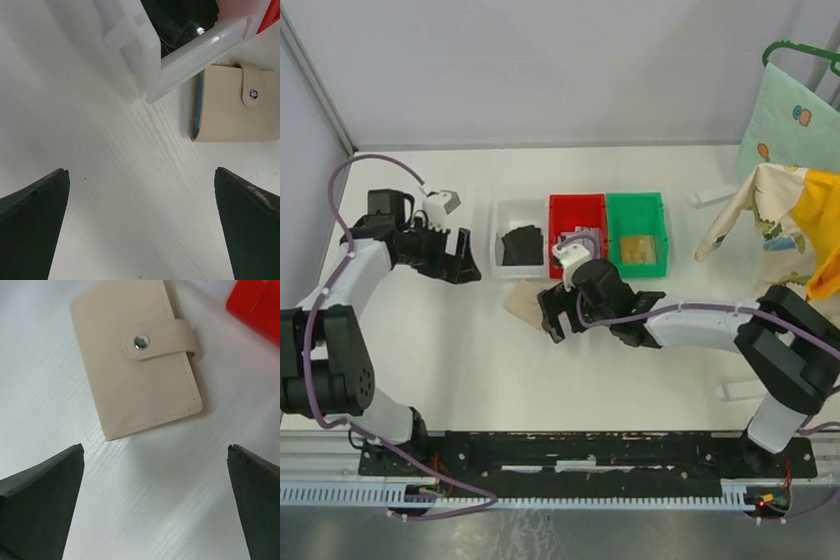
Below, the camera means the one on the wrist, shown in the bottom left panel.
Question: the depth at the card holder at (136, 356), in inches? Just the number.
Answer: 6.7

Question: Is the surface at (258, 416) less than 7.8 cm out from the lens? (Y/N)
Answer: N.

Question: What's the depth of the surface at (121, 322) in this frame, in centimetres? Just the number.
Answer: 17.4

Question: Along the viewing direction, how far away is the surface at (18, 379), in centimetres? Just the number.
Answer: 22.1

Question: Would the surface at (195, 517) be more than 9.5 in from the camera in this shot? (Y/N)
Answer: N.

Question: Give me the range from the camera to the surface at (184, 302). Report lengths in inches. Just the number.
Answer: 7.2

